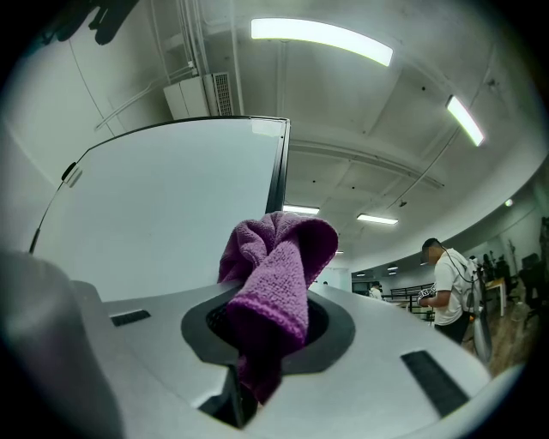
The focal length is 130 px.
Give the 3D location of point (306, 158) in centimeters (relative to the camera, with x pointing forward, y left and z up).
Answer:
(234.3, -66.3, 113.2)

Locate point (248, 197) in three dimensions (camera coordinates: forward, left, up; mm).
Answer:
(166, 31, 25)

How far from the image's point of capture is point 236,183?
177 millimetres

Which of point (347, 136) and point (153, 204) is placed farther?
point (347, 136)

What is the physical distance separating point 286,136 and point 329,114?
1975 mm

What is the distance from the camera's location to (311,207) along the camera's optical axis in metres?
2.544

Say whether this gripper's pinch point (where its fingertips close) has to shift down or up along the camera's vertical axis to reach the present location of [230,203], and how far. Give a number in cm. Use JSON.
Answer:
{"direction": "up", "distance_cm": 7.0}

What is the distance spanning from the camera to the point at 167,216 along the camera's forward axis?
0.150 metres

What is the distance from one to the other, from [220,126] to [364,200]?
390.6cm

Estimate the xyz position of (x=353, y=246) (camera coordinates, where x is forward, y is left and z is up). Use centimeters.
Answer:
(492.0, -346.5, -127.6)

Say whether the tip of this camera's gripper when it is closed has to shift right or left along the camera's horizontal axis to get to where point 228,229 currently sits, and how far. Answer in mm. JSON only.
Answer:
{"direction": "left", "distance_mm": 43}

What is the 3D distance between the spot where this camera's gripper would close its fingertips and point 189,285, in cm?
8.2

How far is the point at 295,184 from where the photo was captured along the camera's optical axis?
310.3cm

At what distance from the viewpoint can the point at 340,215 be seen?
3.951m

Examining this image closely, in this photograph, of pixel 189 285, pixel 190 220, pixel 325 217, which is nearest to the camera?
pixel 189 285

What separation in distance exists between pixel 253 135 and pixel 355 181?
3172 mm

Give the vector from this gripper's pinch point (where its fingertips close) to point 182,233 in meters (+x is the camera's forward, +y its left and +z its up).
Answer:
(0.033, 0.103, 0.032)

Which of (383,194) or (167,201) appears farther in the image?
(383,194)

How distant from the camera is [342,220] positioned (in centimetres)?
415.3

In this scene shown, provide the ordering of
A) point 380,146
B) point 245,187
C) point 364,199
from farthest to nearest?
point 364,199, point 380,146, point 245,187

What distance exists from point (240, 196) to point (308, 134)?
2.174 meters

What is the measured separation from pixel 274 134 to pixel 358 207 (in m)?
4.086

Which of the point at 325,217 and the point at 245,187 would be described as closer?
the point at 245,187

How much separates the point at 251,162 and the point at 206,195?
0.293ft

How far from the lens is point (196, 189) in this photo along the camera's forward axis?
17.2 cm

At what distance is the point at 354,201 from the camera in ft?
10.624

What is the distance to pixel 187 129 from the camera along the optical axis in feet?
0.849
